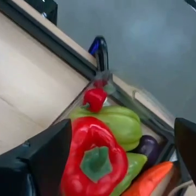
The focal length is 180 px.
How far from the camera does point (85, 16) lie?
1.203 m

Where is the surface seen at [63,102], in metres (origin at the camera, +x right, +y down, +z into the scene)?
(-0.054, 0.007, 0.280)

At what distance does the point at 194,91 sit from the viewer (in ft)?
4.306

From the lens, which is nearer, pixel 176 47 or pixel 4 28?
pixel 4 28

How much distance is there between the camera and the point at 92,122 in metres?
0.181

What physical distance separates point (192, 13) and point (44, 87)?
1551 mm

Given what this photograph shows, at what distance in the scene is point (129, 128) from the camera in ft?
0.766

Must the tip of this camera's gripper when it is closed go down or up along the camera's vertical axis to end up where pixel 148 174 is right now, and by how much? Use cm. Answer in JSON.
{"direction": "down", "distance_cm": 8.3}

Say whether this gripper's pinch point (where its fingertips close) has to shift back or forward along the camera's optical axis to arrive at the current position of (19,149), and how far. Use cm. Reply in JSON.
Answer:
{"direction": "back", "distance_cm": 3.9}

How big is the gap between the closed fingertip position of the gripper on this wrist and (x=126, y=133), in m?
0.126

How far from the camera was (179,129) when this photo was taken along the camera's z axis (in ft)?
0.323

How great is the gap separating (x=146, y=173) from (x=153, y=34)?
1248 millimetres

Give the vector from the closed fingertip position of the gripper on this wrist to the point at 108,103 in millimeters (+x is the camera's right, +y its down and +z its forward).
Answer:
(3, -11, 179)

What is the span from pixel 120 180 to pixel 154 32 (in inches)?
52.13

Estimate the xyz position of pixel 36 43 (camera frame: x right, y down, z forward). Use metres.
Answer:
(-0.096, -0.085, 0.279)

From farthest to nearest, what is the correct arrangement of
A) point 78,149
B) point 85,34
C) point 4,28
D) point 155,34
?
point 155,34 > point 85,34 > point 4,28 > point 78,149

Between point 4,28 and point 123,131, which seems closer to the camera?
point 123,131

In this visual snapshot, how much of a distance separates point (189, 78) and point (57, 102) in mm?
1289

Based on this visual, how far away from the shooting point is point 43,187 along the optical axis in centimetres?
7.3

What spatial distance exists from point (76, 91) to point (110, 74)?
61mm

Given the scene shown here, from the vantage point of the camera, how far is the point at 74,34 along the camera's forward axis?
46.14 inches

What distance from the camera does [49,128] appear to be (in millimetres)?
93

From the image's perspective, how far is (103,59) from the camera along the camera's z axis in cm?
26.3

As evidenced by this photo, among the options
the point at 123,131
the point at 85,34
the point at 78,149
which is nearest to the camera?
the point at 78,149

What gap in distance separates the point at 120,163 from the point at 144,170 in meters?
0.110

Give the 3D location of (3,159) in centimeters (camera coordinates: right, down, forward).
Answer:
(-3.3, 2.2, 6.3)
